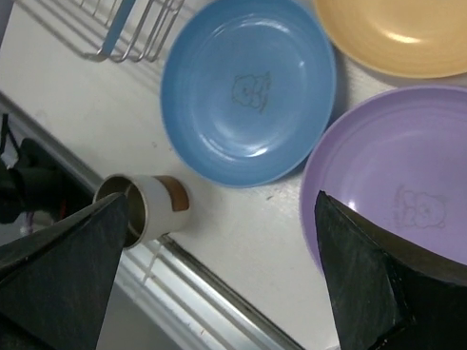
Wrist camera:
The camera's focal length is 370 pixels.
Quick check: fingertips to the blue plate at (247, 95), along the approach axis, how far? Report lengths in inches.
8.7 inches from the fingertips.
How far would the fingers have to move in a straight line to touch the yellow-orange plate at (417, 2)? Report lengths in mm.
Around 278 millimeters, I'd say.
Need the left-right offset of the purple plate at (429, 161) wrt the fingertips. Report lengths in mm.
Something like 169 millimeters to the right.
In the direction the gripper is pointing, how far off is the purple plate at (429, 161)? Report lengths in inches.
About 4.6 inches along the axis.
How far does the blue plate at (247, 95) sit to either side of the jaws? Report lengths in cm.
About 1.9 centimeters to the right, I think.
